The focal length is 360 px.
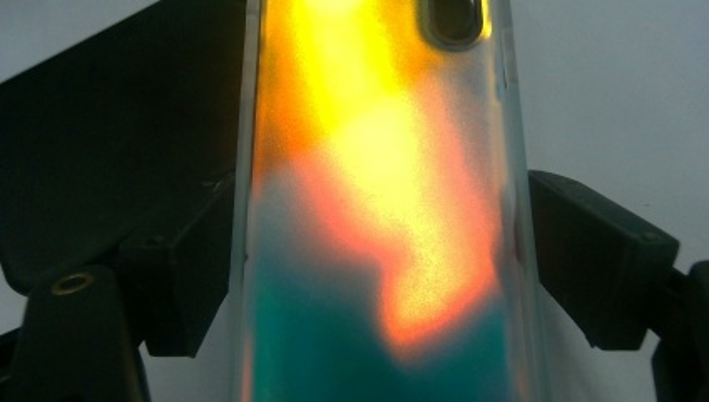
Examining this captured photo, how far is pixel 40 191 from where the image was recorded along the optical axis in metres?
0.11

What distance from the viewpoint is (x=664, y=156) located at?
0.363 feet

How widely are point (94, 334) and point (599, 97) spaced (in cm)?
14.6

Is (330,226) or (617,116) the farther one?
(617,116)

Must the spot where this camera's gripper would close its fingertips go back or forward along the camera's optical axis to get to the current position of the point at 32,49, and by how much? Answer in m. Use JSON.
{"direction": "forward", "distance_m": 0.025}

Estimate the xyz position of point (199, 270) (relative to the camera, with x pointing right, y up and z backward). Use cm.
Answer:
(-3.0, -1.4, -7.1)

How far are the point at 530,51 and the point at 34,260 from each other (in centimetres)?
16.7

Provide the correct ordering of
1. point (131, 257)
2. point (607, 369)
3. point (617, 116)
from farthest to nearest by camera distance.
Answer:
1. point (617, 116)
2. point (607, 369)
3. point (131, 257)

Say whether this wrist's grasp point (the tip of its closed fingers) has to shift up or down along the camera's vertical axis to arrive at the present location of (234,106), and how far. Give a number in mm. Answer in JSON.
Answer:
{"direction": "up", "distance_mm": 35}

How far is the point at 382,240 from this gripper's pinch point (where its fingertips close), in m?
0.03

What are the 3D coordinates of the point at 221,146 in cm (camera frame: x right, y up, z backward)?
(-3.9, 1.6, -10.6)

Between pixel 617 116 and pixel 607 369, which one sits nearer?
pixel 607 369

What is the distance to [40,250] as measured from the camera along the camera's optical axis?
0.331ft

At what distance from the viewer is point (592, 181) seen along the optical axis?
0.359ft

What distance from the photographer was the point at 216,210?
7.7 cm

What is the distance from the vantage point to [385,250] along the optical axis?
0.264ft

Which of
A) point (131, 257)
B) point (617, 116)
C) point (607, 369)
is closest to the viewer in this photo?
point (131, 257)

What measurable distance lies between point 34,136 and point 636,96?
19.3cm

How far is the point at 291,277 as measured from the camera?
80 millimetres

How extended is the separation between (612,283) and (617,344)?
0.043ft

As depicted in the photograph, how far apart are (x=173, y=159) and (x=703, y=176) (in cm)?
15.8

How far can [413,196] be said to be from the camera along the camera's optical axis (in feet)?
0.27

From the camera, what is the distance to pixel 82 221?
4.04 inches

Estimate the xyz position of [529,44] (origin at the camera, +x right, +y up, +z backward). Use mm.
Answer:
(61, 55, -127)

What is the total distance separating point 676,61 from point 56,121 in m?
0.20

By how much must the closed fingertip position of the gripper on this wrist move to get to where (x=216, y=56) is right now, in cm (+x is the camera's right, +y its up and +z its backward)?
(-5.4, 5.4, -0.6)

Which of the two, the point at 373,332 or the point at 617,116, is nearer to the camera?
the point at 373,332
